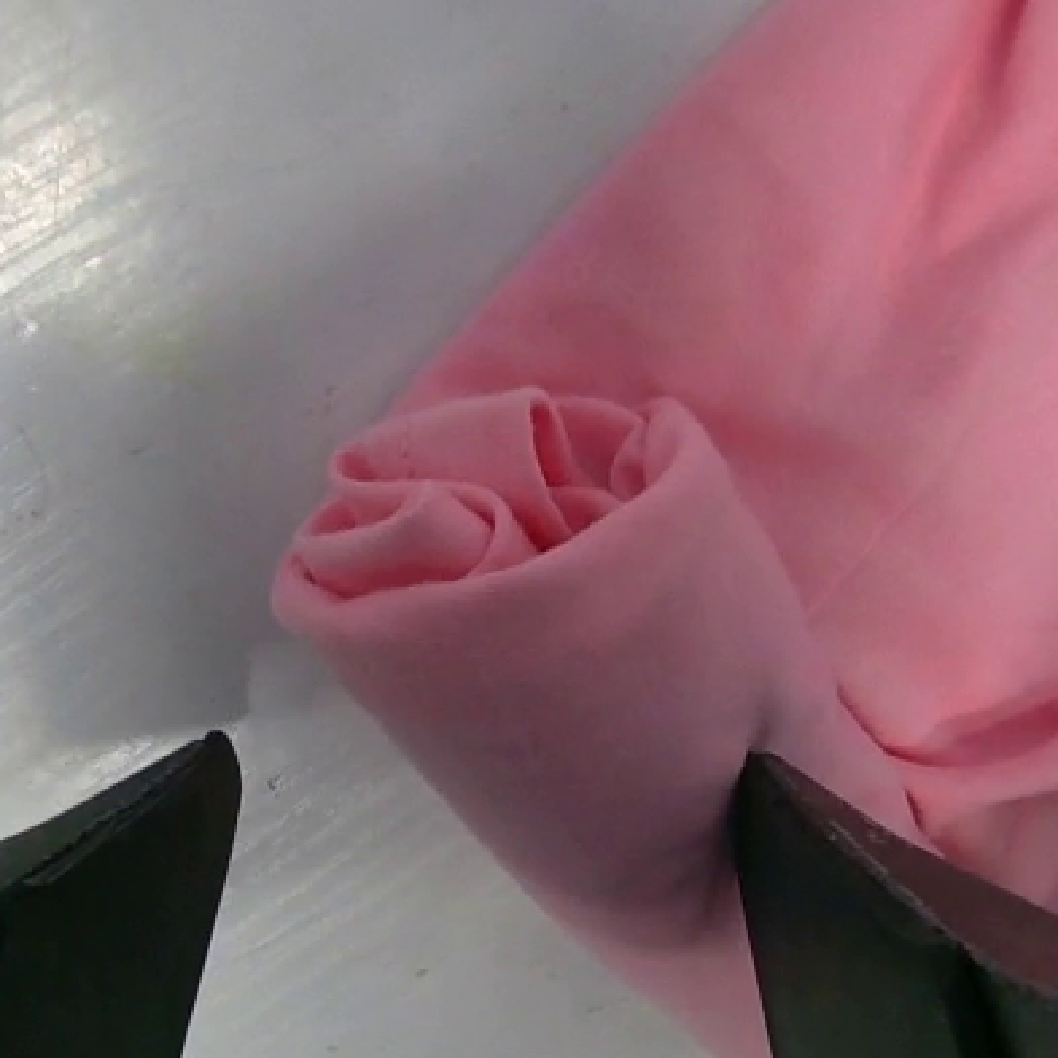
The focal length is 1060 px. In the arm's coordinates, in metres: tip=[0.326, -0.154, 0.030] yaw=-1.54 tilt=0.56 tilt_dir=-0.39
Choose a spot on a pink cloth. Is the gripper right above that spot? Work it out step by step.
Pink cloth: pixel (919, 442)
Spot straight below the gripper: (481, 770)
Gap right in the picture: about 0.074 m
Gap up in the picture: about 0.040 m
Picture right, in the arm's axes = (cos(yaw), sin(yaw)) = (cos(-1.54), sin(-1.54)) = (0.031, -1.000)
Picture up, in the arm's axes = (-sin(yaw), cos(yaw)) = (1.000, 0.031)
Move = gap right * picture right + gap up * picture up = 0.074 * (0.031, -1.000) + 0.040 * (1.000, 0.031) = (0.042, -0.073) m
Target = tip + move = (0.326, -0.154) + (0.042, -0.073) = (0.368, -0.227) m
Distance to move = sqrt(0.042^2 + (-0.073)^2) = 0.084 m
Lined up (within 0.02 m)? 0.084 >= 0.02, so no
